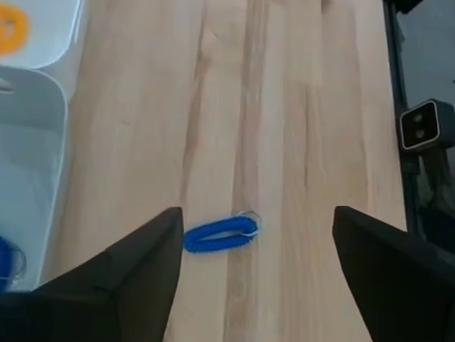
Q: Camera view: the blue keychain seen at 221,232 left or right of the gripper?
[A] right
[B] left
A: [B] left
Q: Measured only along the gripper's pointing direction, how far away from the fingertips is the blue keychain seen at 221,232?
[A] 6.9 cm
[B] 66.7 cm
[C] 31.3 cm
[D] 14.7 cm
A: [D] 14.7 cm
